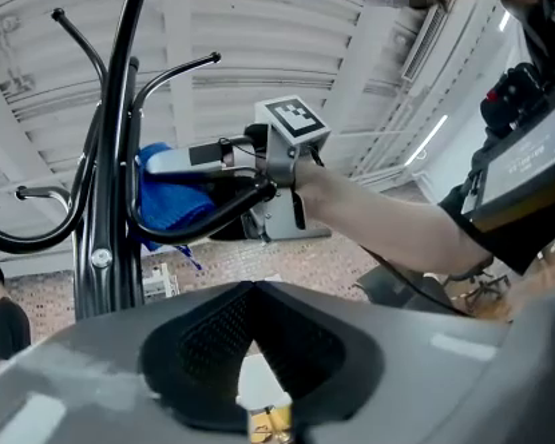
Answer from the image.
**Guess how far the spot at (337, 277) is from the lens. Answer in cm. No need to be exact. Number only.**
316

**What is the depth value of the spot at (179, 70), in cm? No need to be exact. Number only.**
24

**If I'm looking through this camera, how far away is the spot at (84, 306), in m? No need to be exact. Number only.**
0.09

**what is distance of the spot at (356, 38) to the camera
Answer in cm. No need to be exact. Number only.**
146

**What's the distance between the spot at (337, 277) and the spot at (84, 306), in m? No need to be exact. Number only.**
3.35

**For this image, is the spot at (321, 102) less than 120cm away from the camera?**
No.

